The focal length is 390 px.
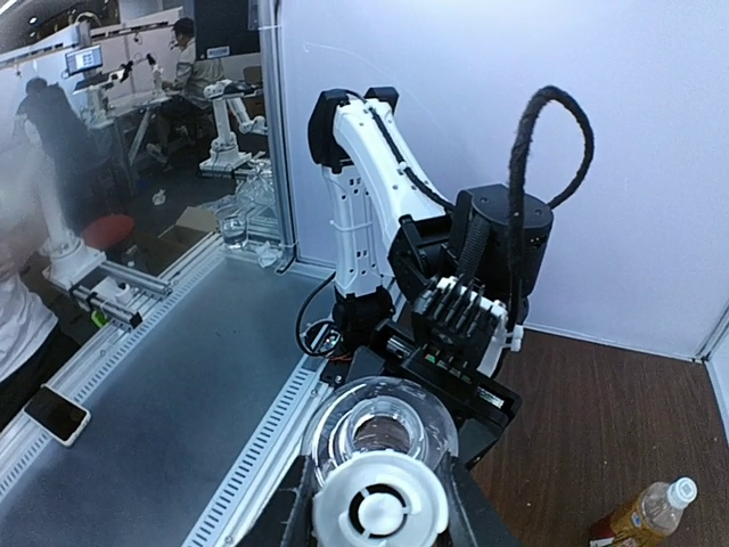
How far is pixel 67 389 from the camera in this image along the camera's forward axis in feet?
1.846

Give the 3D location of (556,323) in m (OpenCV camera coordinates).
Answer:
(0.392, 0.109, 0.746)

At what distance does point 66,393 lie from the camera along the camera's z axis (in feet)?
1.812

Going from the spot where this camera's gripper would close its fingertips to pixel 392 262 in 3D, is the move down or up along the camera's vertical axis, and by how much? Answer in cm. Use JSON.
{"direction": "up", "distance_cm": 6.2}

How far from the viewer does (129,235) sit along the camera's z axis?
1647 mm

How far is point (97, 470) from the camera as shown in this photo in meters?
0.447

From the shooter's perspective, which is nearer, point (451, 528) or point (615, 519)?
point (451, 528)

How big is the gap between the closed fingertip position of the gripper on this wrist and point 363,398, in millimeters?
27

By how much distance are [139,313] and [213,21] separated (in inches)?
25.41

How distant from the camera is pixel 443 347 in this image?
0.179 metres

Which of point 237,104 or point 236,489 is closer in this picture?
point 236,489

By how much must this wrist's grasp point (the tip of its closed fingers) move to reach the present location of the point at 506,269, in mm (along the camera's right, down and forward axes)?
(82, -56, 135)

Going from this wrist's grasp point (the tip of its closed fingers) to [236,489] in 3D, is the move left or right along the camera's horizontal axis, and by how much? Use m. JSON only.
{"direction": "left", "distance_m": 0.188}

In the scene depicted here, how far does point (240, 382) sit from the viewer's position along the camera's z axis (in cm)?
61.4

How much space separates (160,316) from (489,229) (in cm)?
74.0

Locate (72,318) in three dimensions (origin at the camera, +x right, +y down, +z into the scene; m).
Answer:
(-0.738, 0.117, 0.757)

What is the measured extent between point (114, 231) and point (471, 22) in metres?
1.812

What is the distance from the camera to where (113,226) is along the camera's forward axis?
165.0 centimetres

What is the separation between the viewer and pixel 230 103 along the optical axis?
121.0 centimetres

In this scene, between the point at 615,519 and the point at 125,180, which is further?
the point at 125,180

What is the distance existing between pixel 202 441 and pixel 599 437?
24.88 inches

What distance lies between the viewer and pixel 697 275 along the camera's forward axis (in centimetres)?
57.8

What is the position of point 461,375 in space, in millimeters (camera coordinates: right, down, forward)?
(52, 59, 209)

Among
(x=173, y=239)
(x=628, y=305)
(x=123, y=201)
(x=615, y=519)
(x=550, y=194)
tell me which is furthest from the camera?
(x=123, y=201)

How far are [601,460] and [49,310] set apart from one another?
4.161 feet

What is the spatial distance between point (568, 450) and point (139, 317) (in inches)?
33.15

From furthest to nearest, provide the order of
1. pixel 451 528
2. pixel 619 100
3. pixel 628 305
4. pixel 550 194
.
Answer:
pixel 628 305 > pixel 550 194 > pixel 619 100 > pixel 451 528
